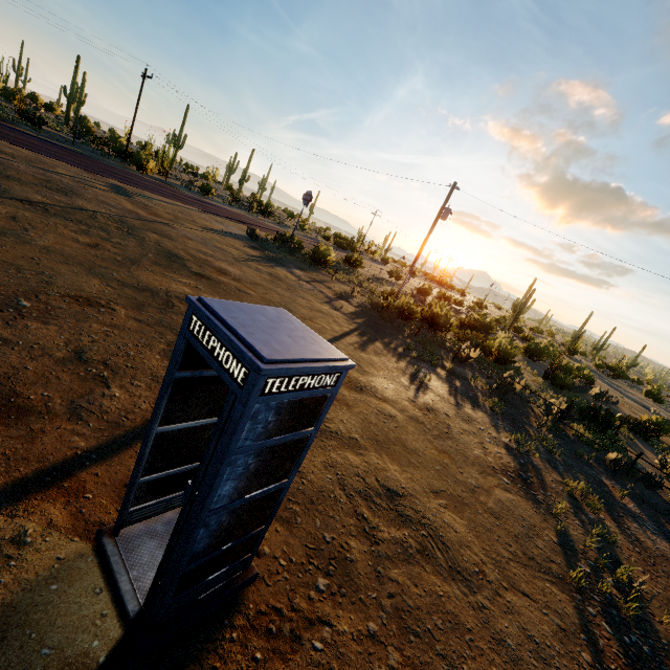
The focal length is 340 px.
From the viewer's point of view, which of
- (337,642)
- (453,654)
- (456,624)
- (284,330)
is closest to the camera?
(284,330)

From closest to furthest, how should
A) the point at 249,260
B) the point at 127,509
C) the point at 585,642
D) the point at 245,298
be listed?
the point at 127,509
the point at 585,642
the point at 245,298
the point at 249,260

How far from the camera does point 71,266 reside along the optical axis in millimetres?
8398

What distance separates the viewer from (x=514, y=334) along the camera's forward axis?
5284 cm

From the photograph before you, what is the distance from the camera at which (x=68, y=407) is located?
457cm

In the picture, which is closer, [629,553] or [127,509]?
[127,509]

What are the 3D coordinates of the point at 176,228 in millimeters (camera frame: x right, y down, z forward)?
(-7723, -5174, 16312)

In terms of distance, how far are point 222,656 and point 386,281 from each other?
1437 inches

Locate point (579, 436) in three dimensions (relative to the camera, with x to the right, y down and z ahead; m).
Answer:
(10.45, 4.32, 14.32)

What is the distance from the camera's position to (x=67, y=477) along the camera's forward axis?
12.2 feet

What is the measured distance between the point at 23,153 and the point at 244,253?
1149cm

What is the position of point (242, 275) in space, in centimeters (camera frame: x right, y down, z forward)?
(-390, -249, 1409)

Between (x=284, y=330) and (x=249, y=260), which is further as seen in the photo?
(x=249, y=260)

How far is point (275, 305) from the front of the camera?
12.7 meters

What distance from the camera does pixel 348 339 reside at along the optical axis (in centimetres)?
1279

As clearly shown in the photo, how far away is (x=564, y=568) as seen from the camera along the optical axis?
6.07m

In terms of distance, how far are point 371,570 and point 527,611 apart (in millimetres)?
2506

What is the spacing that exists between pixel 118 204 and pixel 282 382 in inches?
703

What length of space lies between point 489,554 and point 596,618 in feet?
5.98

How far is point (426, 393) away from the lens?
11289 millimetres

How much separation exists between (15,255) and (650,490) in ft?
68.4

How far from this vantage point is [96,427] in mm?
4473

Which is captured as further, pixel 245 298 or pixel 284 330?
pixel 245 298
